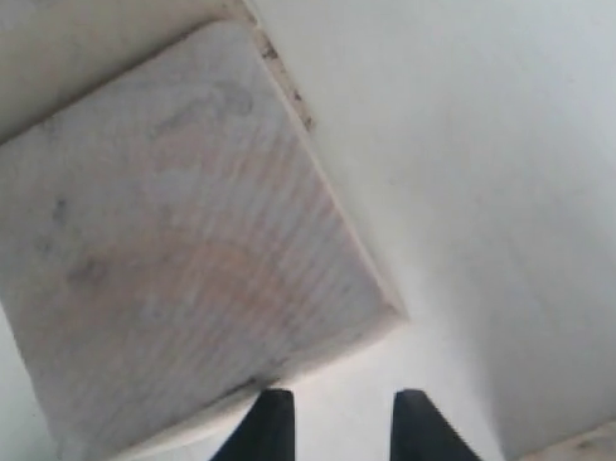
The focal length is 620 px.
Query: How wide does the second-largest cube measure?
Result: Something like 6.0 cm.
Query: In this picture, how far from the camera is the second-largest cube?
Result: Looks like 10.3 cm.
